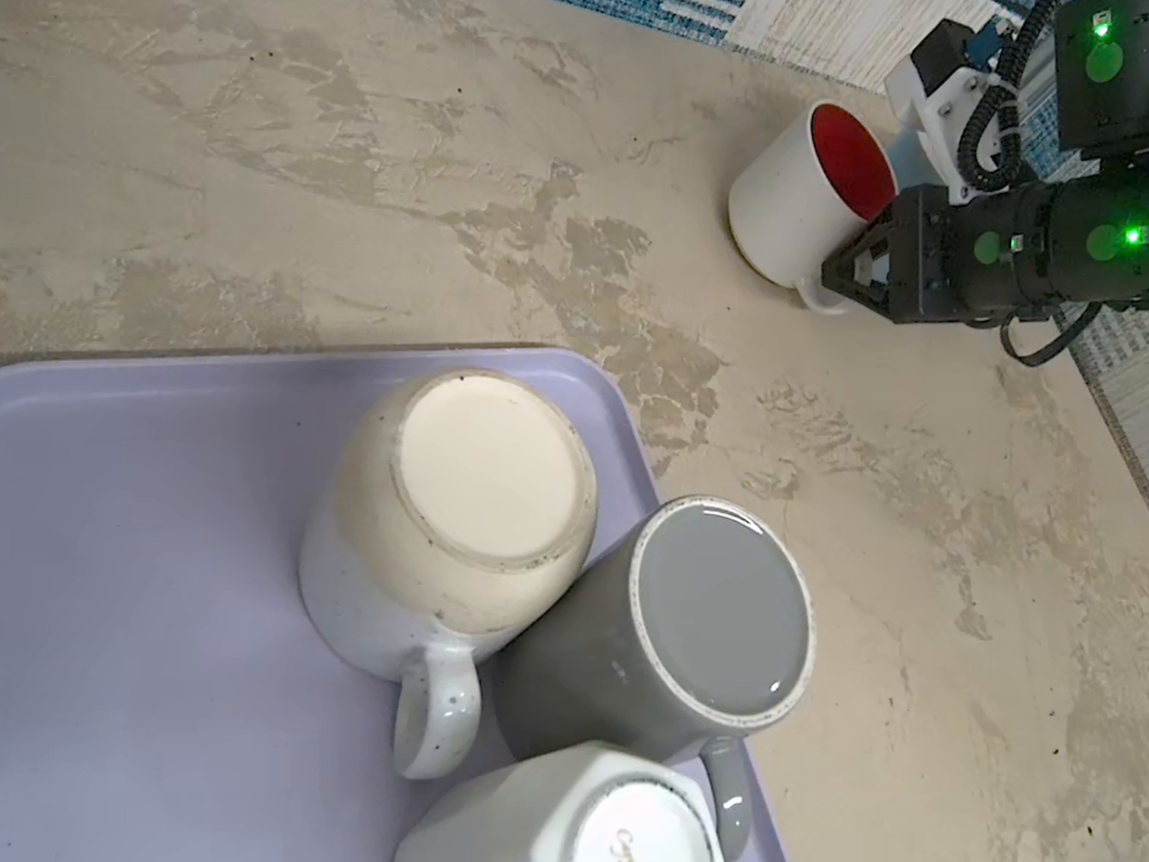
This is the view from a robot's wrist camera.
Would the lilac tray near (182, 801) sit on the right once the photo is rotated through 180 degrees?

Yes

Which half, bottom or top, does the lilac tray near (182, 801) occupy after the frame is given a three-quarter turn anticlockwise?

Top

